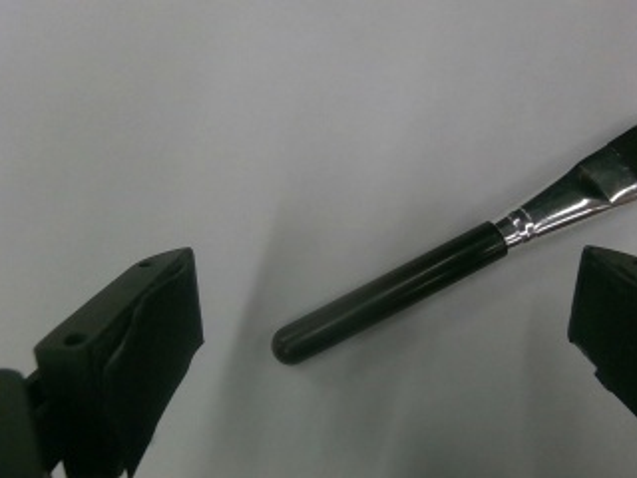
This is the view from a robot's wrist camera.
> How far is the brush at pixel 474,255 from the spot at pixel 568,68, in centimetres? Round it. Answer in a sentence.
Measured in 3D, the distance from the brush at pixel 474,255 to the spot at pixel 568,68 is 7 cm.
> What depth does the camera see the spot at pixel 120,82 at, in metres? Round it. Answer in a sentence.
The depth of the spot at pixel 120,82 is 0.15 m.
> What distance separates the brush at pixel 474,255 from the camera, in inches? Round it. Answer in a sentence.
The z-distance from the camera to the brush at pixel 474,255 is 5 in.
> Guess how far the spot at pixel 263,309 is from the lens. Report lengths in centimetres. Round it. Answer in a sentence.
From the viewpoint of this photo, the spot at pixel 263,309 is 14 cm away.
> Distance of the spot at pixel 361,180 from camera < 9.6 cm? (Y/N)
N.
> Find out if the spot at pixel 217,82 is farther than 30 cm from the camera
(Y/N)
N.
